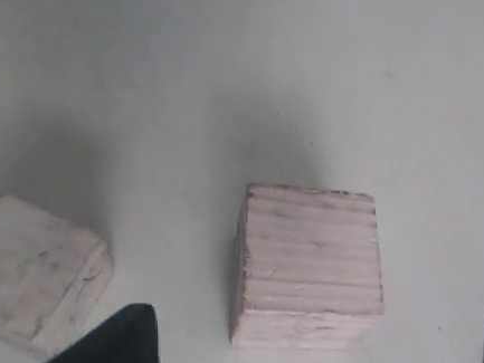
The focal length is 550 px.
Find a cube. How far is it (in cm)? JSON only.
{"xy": [307, 290], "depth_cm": 18.7}
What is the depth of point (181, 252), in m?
0.236
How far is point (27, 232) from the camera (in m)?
0.189
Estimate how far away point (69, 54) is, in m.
0.274
